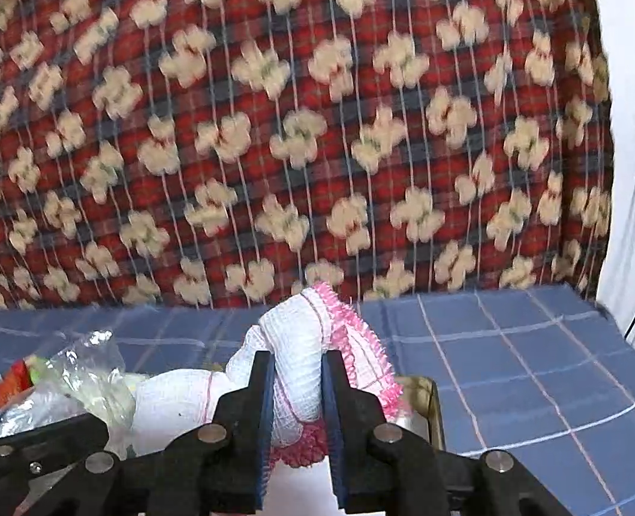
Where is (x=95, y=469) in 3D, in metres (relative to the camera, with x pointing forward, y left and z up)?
(0.056, 0.045, -0.044)

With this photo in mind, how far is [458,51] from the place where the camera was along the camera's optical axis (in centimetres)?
40.7

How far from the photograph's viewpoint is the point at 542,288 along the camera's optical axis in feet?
1.656

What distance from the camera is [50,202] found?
17.72 inches

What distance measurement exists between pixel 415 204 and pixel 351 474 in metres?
0.450

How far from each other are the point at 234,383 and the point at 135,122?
431 mm

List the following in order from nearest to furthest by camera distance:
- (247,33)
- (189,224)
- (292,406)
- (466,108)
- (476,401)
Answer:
(292,406) → (476,401) → (247,33) → (466,108) → (189,224)

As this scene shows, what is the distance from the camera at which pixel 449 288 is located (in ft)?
1.718

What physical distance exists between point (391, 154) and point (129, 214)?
36.8 centimetres

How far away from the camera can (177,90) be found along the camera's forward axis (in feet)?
1.345

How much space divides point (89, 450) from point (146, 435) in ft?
0.128

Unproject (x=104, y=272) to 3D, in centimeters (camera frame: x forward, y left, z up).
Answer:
(50.4, 32.9, -2.2)

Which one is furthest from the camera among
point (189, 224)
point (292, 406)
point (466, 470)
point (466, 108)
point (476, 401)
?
point (189, 224)

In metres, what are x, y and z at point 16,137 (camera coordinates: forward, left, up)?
(0.410, 0.466, 0.195)

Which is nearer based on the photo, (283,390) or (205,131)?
(283,390)

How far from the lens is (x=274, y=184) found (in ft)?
1.550

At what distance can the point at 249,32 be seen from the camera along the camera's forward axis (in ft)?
1.284

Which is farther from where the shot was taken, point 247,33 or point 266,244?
point 266,244

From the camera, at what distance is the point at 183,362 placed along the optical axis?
399mm

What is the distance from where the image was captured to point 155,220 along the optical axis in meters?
0.476

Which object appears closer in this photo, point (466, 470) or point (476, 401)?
point (466, 470)

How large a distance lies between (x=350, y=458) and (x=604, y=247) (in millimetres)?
606

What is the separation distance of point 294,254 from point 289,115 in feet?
0.622
